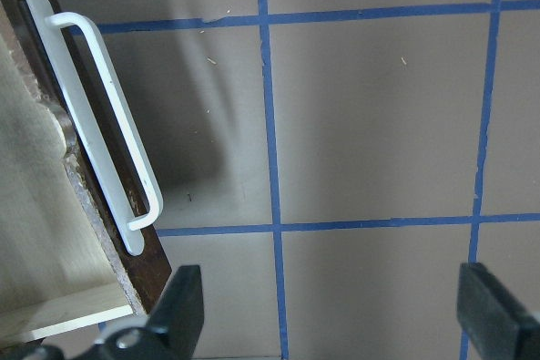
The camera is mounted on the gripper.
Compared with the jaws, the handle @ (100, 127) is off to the left.
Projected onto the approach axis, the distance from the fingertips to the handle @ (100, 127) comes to 6.6 in.
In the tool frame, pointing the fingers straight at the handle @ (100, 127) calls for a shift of 6.5 in to the left and 1.5 in up.
